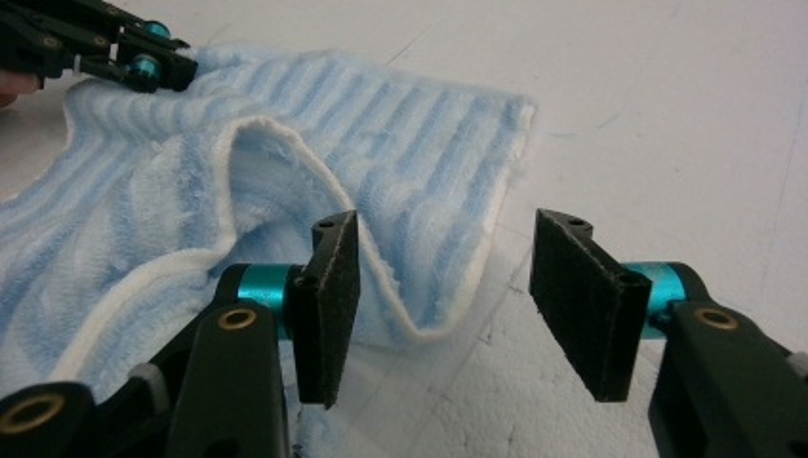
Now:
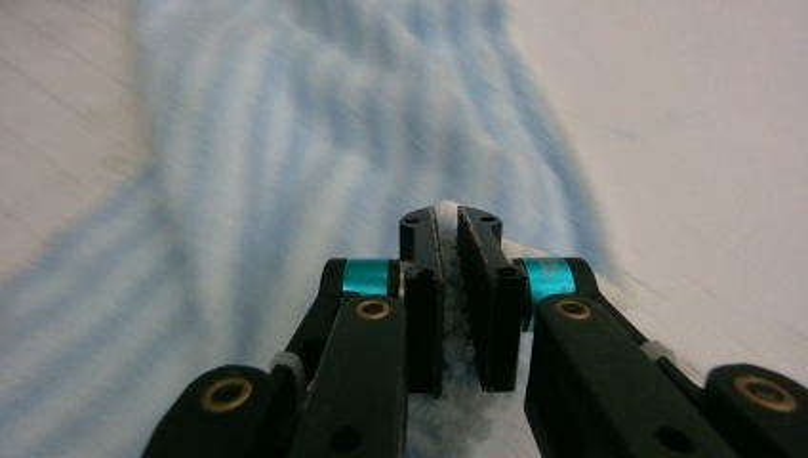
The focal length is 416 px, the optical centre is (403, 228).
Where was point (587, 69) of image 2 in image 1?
[512, 76]
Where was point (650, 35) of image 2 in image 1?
[573, 42]
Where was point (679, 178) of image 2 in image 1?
[591, 157]
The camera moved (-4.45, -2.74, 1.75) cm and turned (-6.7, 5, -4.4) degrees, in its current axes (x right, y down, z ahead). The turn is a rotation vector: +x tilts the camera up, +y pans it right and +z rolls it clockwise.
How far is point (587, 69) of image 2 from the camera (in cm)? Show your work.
Same point in image 1: (512, 76)
Lens distortion: small
Corrected for the turn = (512, 76) rotated by (6.7, -5, 4.4) degrees = (492, 30)
Disparity in x = 492 - 587 = -95 px
Pixels from centre = 492 - 403 = 89 px
Depth = (focal length * move right - pixels from centre * move ahead) / disparity = (416 * (-4.45) - 89 * 1.75) / (-95) = (-1851.2 - 155.75) / (-95) = -2006.95 / (-95) = 21.1 cm
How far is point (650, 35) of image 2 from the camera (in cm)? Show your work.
Same point in image 1: (573, 42)
Lens distortion: small
Corrected for the turn = (573, 42) rotated by (6.7, -5, 4.4) degrees = (556, 1)
Disparity in x = 556 - 650 = -94 px
Pixels from centre = 556 - 403 = 153 px
Depth = (focal length * move right - pixels from centre * move ahead) / disparity = (416 * (-4.45) - 153 * 1.75) / (-94) = (-1851.2 - 267.75) / (-94) = -2118.95 / (-94) = 22.5 cm
